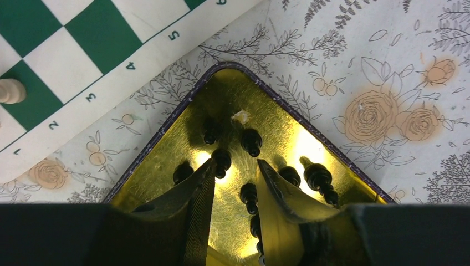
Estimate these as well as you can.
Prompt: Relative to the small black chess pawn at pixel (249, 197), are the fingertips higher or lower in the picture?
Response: higher

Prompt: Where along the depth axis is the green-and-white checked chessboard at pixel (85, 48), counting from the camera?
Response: 157 mm

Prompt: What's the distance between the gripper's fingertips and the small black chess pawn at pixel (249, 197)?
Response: 45 mm

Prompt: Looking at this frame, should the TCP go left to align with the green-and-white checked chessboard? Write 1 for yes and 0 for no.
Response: 1

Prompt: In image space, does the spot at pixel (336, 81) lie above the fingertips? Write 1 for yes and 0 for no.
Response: 1

